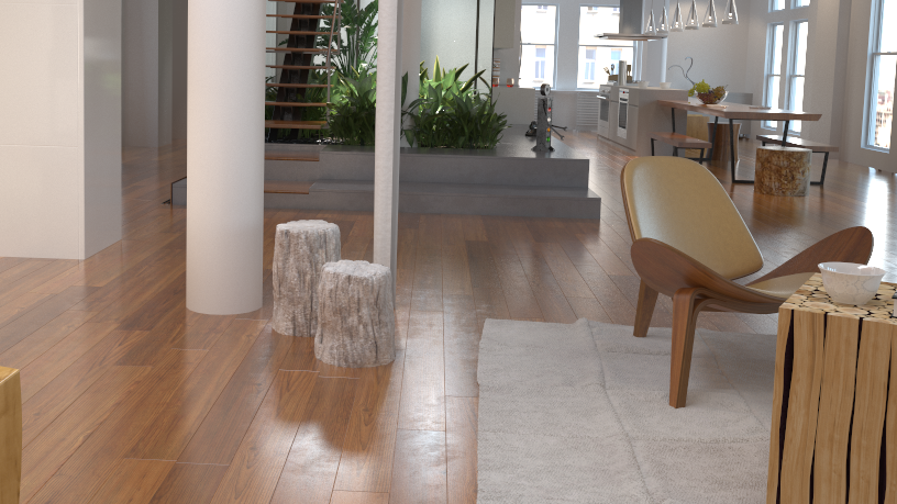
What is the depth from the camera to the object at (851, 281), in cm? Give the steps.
Edges: (818, 265), (883, 276)
True size across the view ~ 16.3 cm
Apparent size = sqrt((883 - 818)**2 + (276 - 265)**2) = 66 px
Focal length ~ 970 px
Depth = focal length * true size / apparent size = 970 * 16.3 / 66 = 239.6 cm
